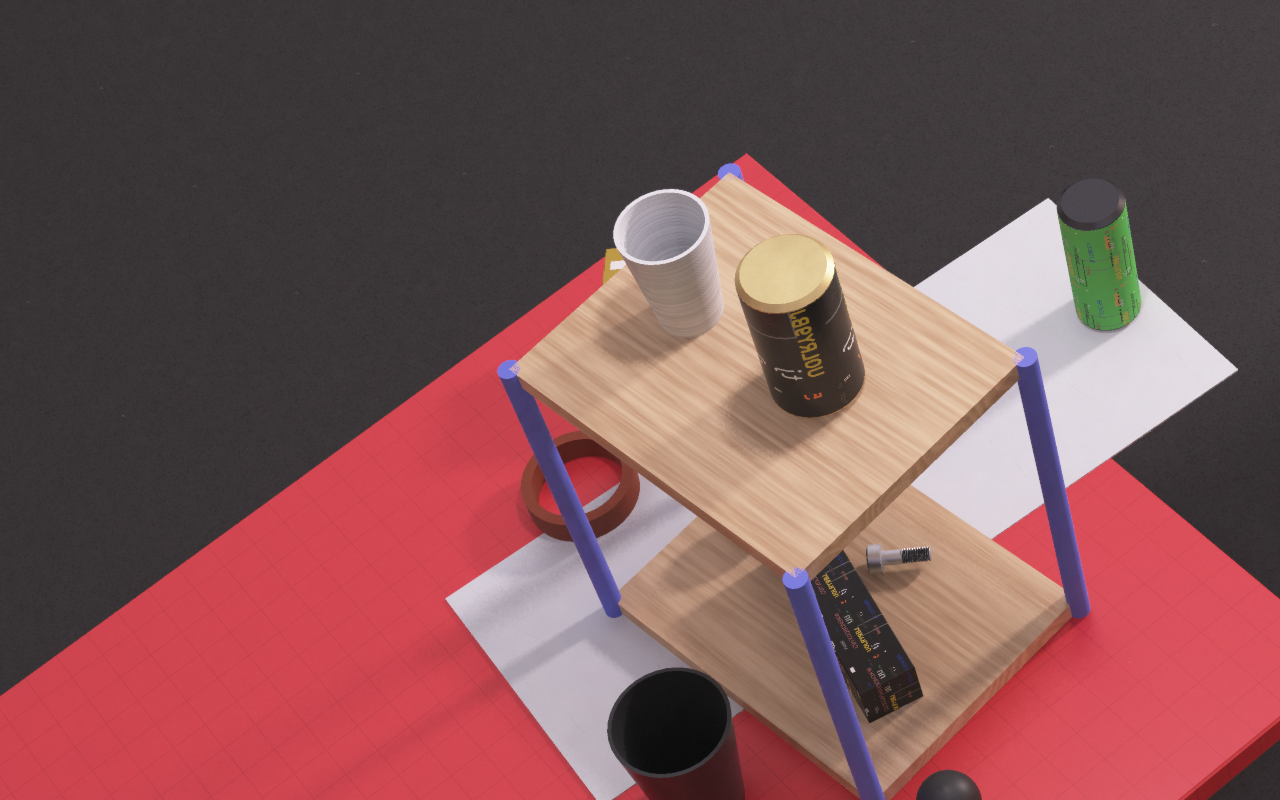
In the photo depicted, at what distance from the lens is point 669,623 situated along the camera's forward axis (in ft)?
7.323

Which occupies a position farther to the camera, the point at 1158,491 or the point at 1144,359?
the point at 1158,491

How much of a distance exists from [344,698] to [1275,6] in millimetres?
1587

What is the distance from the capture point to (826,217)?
3.301 meters

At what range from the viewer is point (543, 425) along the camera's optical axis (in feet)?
6.822

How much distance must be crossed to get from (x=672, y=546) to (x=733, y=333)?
1.047ft

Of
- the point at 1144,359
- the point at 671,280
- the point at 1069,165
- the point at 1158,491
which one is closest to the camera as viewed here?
the point at 671,280

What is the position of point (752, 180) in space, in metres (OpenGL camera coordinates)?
(0.098, 0.192, -2.516)

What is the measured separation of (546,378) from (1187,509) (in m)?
1.124

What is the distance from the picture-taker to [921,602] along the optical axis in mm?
2189

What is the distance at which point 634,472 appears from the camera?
2.326 m

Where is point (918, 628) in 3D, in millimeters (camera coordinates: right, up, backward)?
(210, -172, -2175)

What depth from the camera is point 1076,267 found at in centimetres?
226.8

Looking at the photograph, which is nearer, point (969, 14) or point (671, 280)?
point (671, 280)

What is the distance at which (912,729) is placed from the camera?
212.4 centimetres

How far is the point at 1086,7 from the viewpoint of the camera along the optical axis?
340.3 cm

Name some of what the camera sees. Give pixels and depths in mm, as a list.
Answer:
- cup (677, 737): 2141 mm
- can (1099, 253): 2243 mm

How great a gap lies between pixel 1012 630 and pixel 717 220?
1.260ft
